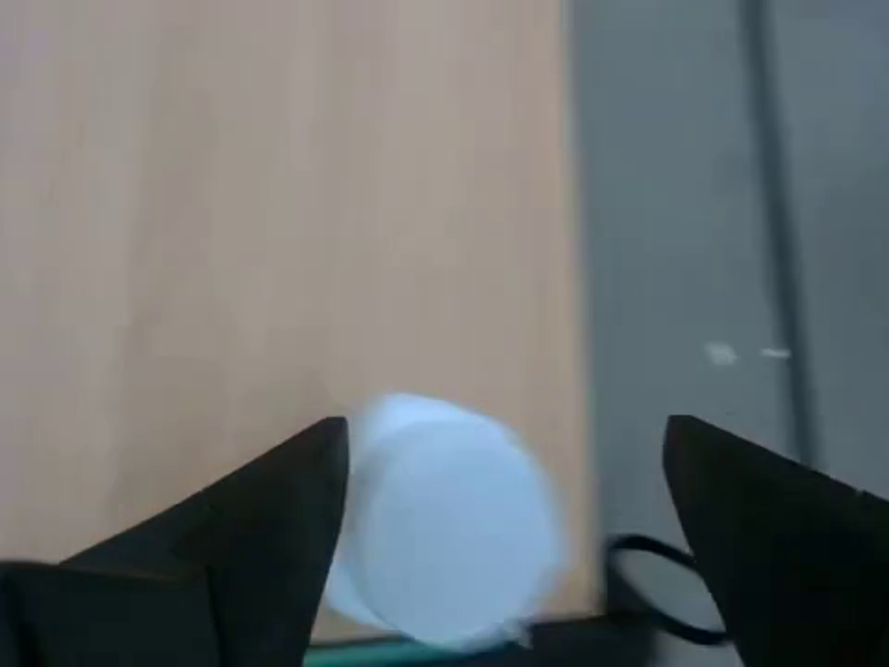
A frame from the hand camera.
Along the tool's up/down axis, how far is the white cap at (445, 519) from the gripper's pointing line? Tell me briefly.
The white cap at (445, 519) is 0.5 in down.
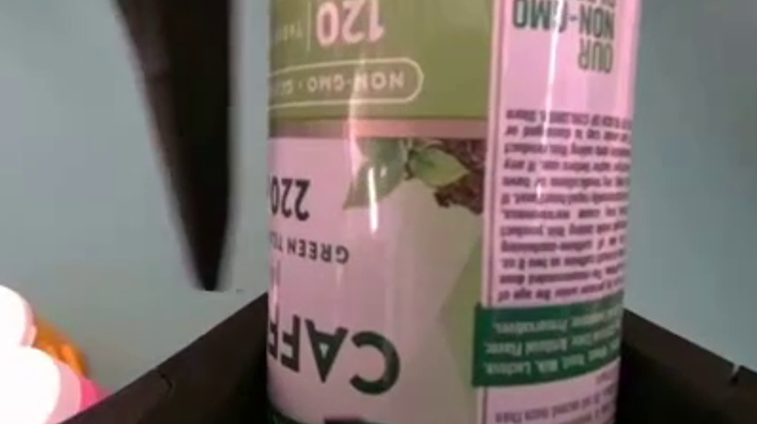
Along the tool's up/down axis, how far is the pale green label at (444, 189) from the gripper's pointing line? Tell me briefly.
The pale green label at (444, 189) is 1.3 in up.
